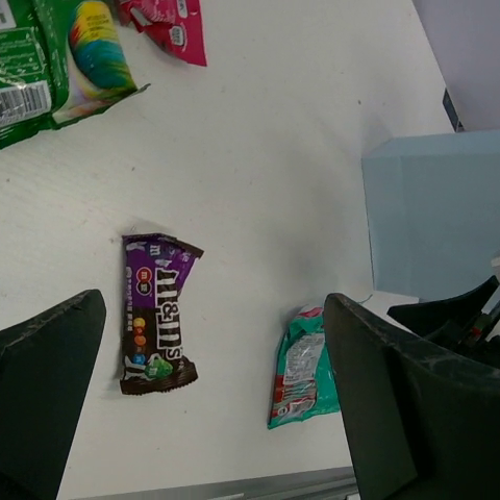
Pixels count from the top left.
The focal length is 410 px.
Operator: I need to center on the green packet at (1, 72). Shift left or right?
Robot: left
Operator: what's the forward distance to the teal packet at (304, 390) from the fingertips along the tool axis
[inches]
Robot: 3.8 in
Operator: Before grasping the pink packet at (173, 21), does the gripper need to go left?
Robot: yes
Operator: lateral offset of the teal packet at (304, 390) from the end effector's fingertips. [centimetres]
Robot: right by 9.5 cm
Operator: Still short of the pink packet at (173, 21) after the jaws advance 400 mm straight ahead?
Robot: no
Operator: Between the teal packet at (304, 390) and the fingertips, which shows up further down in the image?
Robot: the teal packet at (304, 390)
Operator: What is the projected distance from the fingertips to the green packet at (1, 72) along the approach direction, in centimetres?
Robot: 11.4 cm
